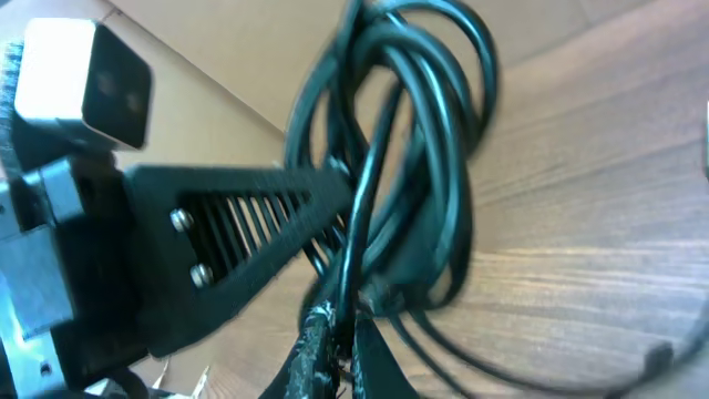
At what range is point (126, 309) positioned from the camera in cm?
11.5

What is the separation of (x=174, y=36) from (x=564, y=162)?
91.1 cm

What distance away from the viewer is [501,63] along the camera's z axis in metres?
0.661

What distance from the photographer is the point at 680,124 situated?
386mm

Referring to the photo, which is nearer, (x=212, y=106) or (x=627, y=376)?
(x=627, y=376)

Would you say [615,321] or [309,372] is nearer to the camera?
[309,372]

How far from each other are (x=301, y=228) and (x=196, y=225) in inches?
1.50

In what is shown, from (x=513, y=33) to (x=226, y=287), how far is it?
2.146ft

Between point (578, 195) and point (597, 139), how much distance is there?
0.082 meters

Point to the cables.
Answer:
(427, 132)

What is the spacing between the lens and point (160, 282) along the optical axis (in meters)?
0.119

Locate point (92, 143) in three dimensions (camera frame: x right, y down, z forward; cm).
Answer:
(-10.6, -2.2, 14.6)

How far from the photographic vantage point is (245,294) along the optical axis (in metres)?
0.126

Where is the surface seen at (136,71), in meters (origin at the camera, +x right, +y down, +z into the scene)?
(-0.095, -0.056, 0.157)

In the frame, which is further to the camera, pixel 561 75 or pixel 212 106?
pixel 212 106

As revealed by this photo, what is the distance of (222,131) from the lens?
105.7 centimetres

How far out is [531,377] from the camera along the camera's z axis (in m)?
0.369

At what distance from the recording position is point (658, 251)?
13.48 inches
